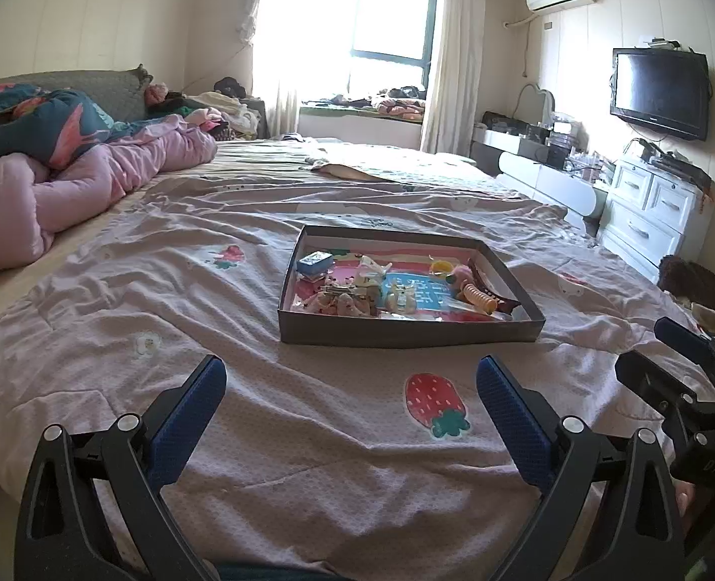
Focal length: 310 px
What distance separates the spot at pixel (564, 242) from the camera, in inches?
Approximately 25.1 inches
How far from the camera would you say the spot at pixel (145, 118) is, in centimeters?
Approximately 151.5 centimeters
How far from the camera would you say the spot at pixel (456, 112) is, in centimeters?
Approximately 245.9 centimeters
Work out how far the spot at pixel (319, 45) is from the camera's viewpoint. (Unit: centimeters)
Approximately 244.1 centimeters
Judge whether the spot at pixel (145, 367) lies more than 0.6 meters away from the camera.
No
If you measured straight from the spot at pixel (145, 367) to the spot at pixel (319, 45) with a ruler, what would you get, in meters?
Approximately 3.411 meters
